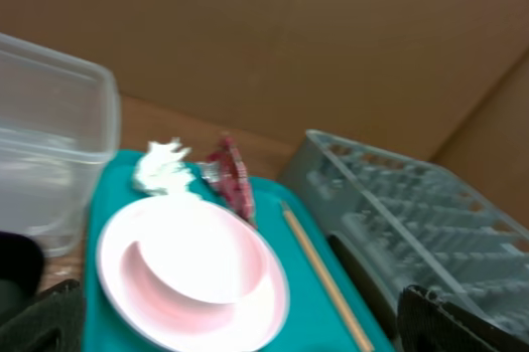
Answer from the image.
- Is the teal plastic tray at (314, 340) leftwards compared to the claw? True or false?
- false
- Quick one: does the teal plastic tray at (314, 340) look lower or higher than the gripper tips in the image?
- lower
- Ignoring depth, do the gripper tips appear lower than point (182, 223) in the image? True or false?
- true
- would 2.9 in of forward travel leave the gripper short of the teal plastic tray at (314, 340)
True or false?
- true
